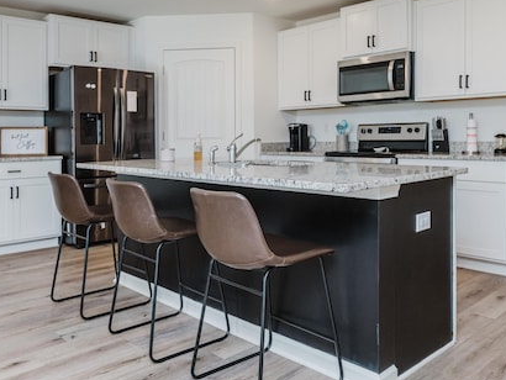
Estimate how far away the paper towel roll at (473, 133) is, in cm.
419.1
